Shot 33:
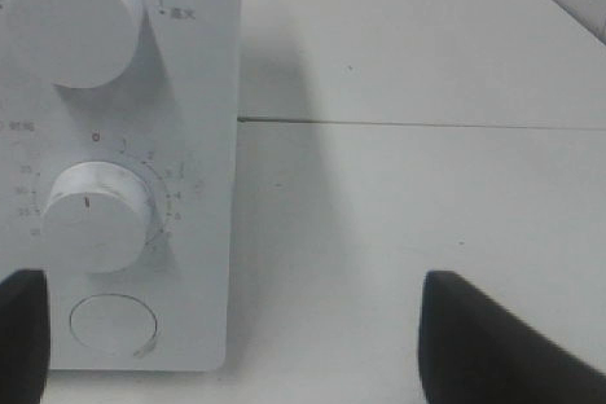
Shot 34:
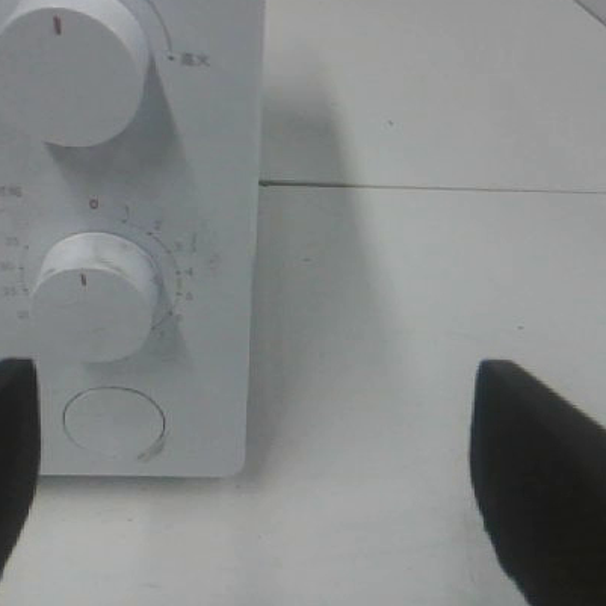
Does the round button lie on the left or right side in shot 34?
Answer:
left
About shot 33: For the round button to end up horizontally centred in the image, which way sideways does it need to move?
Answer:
right
